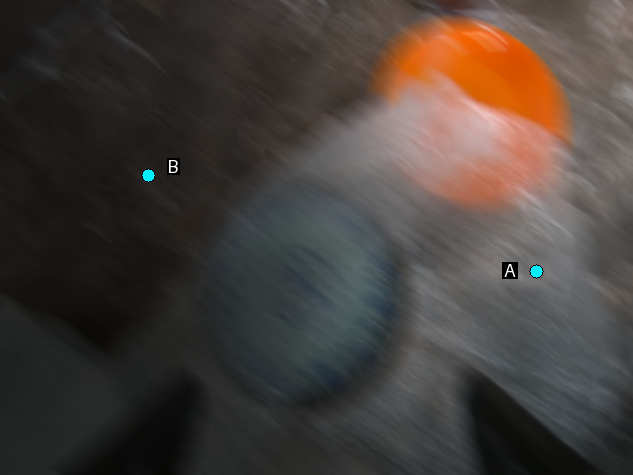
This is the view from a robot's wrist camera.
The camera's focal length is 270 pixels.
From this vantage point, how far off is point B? 225 mm.
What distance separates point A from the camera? 207 mm.
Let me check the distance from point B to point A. 324 mm.
